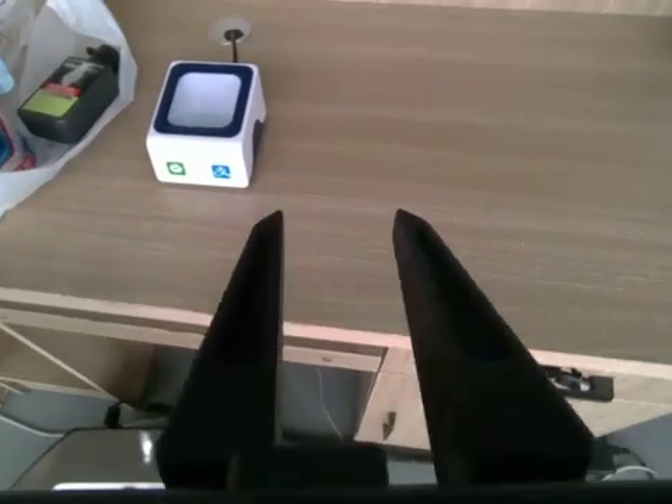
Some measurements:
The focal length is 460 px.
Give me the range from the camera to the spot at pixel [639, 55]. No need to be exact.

61 centimetres

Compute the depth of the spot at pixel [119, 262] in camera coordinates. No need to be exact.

41 centimetres

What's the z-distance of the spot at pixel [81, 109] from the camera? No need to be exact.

48 centimetres

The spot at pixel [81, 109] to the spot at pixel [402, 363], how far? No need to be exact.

43 centimetres

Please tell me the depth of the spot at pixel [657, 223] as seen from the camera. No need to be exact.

47 centimetres

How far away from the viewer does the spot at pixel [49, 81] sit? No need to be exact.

48 centimetres

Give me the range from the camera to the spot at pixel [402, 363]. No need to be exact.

47 centimetres

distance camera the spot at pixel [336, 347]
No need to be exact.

44 centimetres

